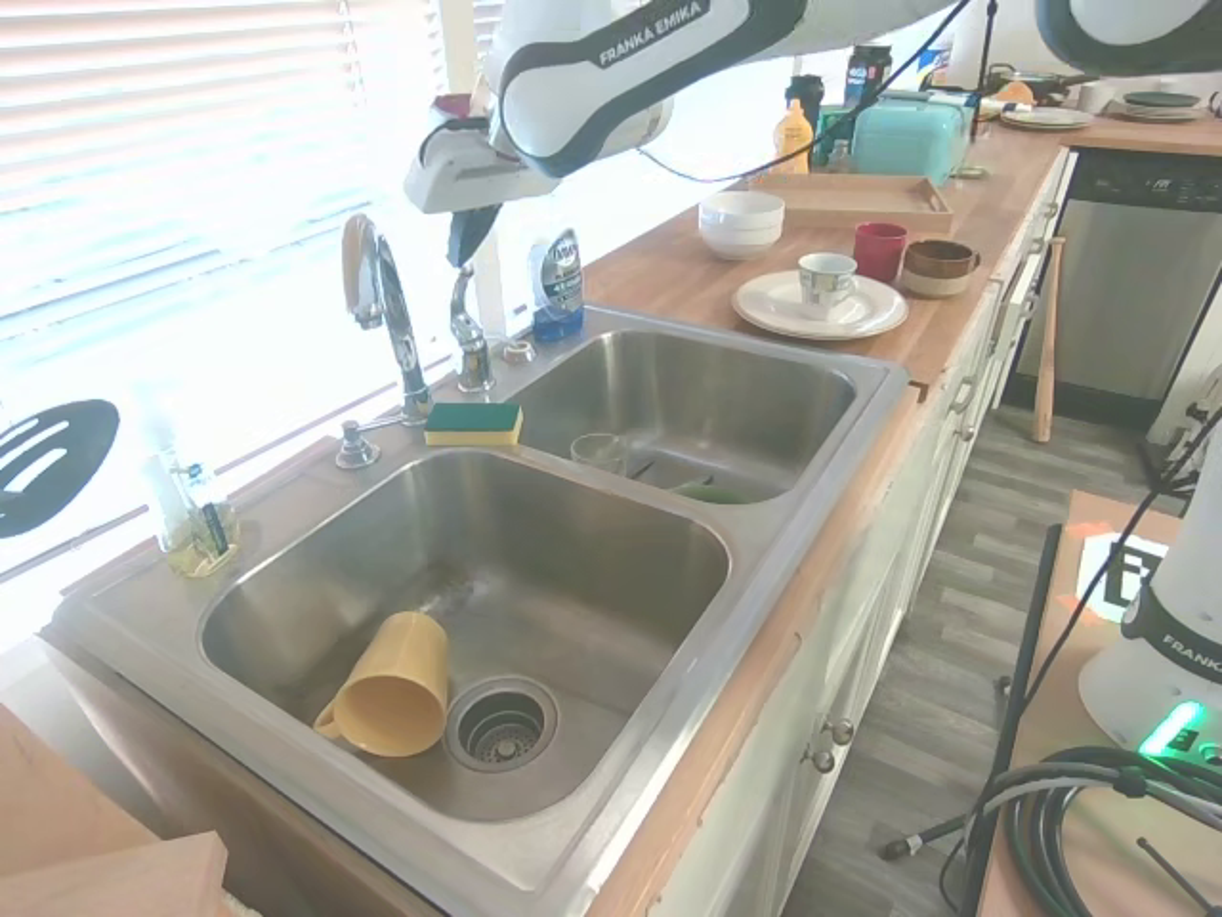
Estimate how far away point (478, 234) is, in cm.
84.1
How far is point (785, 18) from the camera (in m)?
0.507
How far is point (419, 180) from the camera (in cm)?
71.8
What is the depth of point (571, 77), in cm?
56.9
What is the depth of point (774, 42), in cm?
52.6
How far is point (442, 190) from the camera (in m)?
0.729
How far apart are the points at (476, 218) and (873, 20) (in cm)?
44.0
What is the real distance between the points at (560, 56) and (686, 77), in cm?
10.0
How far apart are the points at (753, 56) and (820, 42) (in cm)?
4.9
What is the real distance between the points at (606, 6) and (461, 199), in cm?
22.6
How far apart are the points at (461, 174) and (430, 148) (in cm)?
4.6
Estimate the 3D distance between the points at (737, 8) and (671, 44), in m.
0.051
